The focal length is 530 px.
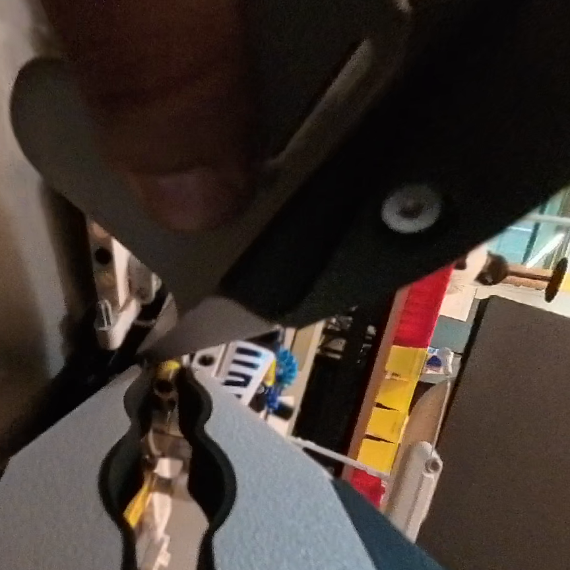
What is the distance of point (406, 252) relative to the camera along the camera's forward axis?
0.068 metres

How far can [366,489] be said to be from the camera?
5.494 ft

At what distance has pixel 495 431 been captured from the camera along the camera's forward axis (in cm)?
44.0

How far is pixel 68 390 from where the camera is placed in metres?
0.160

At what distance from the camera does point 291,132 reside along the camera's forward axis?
0.085 m
